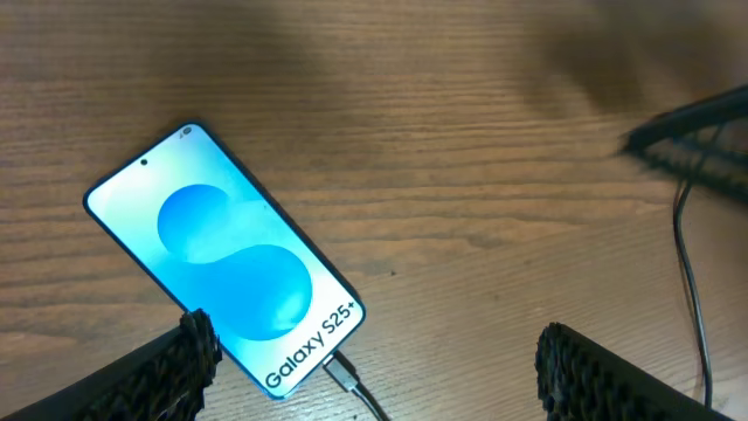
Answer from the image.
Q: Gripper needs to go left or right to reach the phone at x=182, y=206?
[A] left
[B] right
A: [A] left
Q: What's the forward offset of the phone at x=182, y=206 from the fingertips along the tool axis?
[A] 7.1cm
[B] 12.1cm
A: [B] 12.1cm
